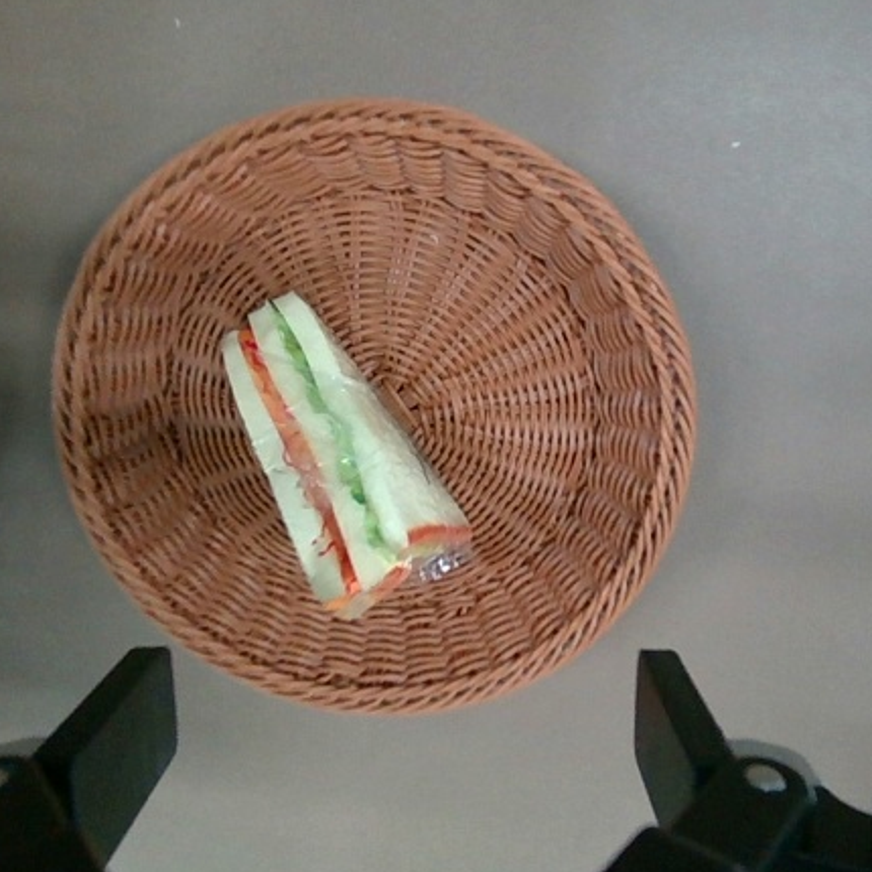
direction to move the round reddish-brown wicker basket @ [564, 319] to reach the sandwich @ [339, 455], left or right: left
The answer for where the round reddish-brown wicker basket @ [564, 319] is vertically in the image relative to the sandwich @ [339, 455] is up.
